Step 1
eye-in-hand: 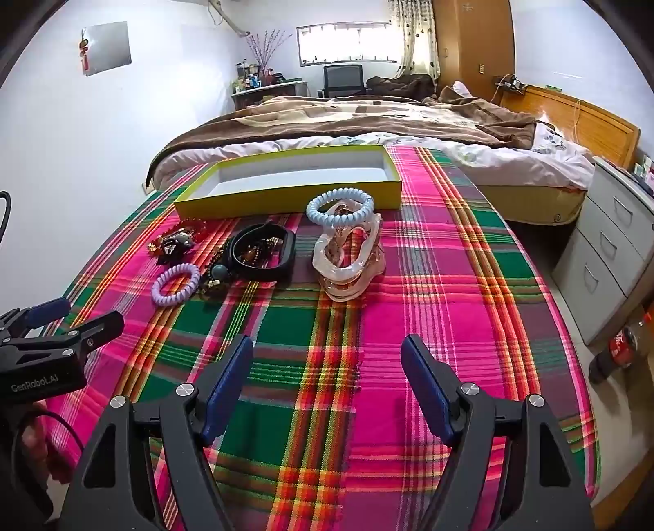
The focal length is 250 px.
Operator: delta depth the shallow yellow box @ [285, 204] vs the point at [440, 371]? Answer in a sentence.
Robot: Depth-wise, the shallow yellow box @ [285, 204] exceeds the point at [440, 371] by 7.4 inches.
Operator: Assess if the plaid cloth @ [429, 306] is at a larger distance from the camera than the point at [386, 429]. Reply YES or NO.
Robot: YES
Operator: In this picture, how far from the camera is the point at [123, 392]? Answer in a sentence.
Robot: As far as I can tell, the point at [123, 392] is 5.0 inches from the camera.
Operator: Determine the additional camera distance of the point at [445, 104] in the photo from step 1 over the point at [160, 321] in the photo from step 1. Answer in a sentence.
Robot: The camera's distance to the point at [445, 104] in the photo from step 1 is greater than its distance to the point at [160, 321] in the photo from step 1 by 48.2 inches.
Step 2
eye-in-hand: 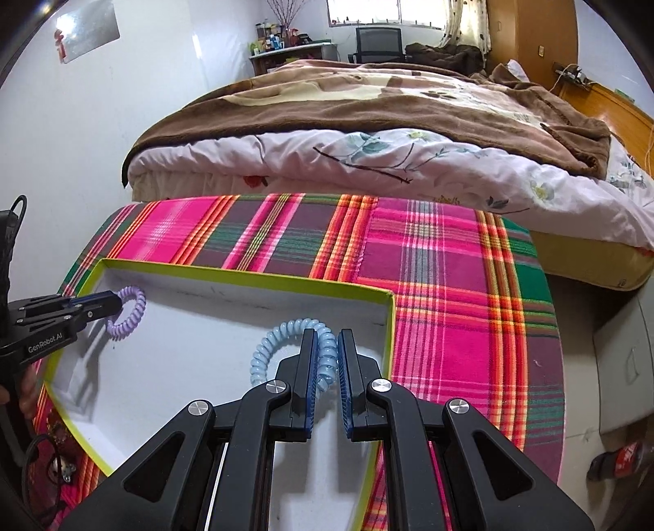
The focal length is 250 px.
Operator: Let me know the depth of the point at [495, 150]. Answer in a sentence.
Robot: Relative to the camera, the point at [495, 150] sits at a depth of 14.6 inches.
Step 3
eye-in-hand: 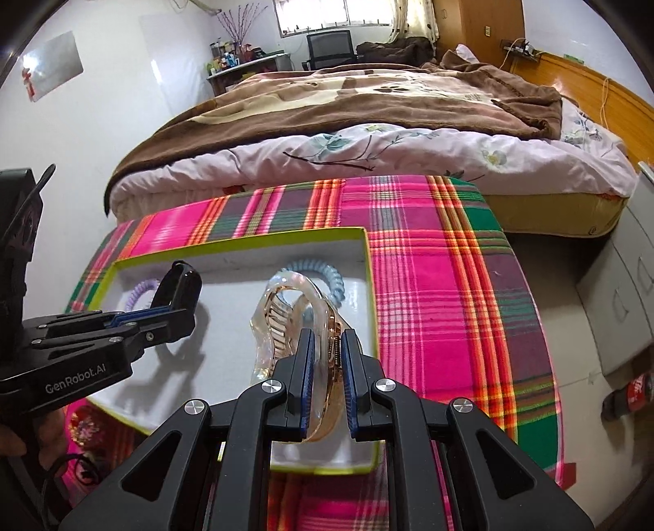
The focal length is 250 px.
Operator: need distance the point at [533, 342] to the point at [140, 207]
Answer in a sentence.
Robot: The direct distance between the point at [533, 342] and the point at [140, 207] works out to 35.5 inches.
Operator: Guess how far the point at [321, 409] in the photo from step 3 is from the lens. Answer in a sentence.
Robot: The distance from the camera to the point at [321, 409] in the photo from step 3 is 4.0 inches.
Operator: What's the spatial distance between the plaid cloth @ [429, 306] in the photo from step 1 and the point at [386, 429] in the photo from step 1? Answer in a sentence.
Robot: From the plaid cloth @ [429, 306] in the photo from step 1 to the point at [386, 429] in the photo from step 1 it is 3.6 inches.
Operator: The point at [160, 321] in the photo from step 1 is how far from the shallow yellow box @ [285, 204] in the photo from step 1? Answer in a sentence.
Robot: A straight line from the shallow yellow box @ [285, 204] in the photo from step 1 to the point at [160, 321] in the photo from step 1 would be 7.0 inches long.
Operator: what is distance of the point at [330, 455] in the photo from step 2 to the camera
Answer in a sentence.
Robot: The z-distance from the camera to the point at [330, 455] in the photo from step 2 is 4.1 inches.
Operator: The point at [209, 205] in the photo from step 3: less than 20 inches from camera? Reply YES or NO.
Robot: YES
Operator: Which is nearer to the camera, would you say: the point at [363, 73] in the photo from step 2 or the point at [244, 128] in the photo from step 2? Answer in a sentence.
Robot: Out of the point at [363, 73] in the photo from step 2 and the point at [244, 128] in the photo from step 2, closest to the camera is the point at [244, 128] in the photo from step 2.
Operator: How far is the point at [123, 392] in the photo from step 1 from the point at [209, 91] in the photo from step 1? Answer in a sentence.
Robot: The distance from the point at [123, 392] in the photo from step 1 to the point at [209, 91] in the photo from step 1 is 101.3 inches.
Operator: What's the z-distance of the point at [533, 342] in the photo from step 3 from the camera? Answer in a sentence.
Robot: The range from the camera to the point at [533, 342] in the photo from step 3 is 5.1 inches.
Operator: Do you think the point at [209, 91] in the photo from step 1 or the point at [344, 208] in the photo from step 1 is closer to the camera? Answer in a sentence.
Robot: Of the point at [209, 91] in the photo from step 1 and the point at [344, 208] in the photo from step 1, the shallower in depth is the point at [344, 208] in the photo from step 1.
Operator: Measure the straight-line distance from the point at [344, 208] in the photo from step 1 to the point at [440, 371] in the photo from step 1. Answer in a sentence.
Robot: Taking depth into account, the point at [344, 208] in the photo from step 1 and the point at [440, 371] in the photo from step 1 are 6.1 inches apart.
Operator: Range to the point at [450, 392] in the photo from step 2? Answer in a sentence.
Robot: The distance between the lens and the point at [450, 392] in the photo from step 2 is 4.6 inches.
